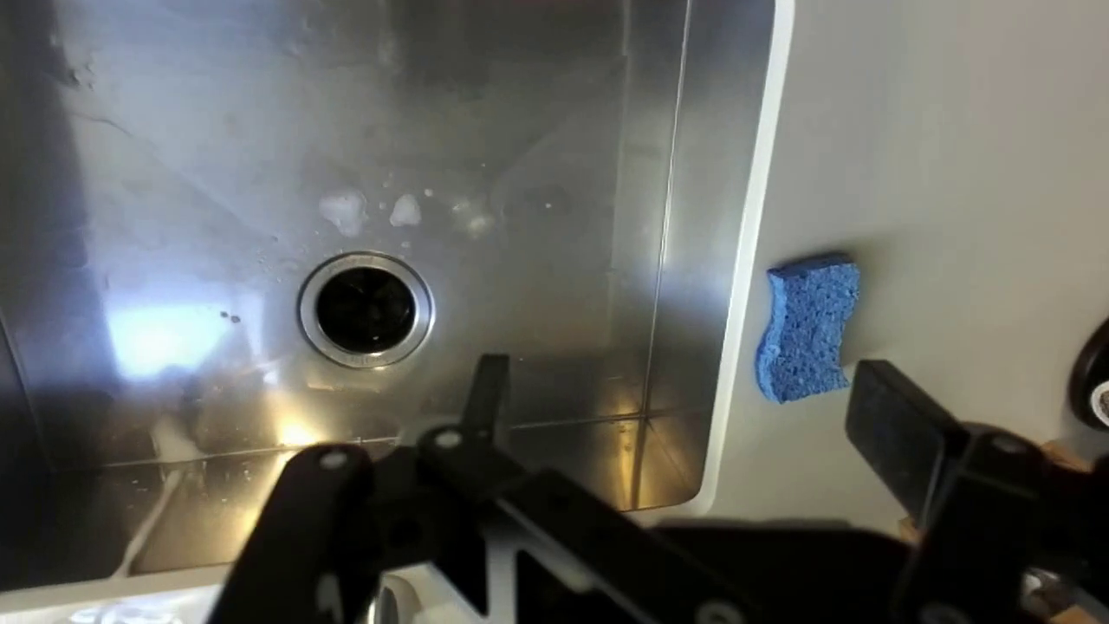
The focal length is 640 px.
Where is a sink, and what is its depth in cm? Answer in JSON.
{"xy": [519, 104], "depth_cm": 53.9}
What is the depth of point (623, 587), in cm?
7.3
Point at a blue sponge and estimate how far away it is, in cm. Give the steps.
Position in the image: (811, 330)
Edges: (797, 400), (815, 254)
Size in pixels = √((815 − 797)² + (400 − 254)²) = 147 px
True size ≈ 10.8 cm
Distance = focal length × true size / size in pixels = 640 × 10.8 / 147 = 47.0 cm
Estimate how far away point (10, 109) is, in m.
0.459
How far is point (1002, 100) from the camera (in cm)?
43.9
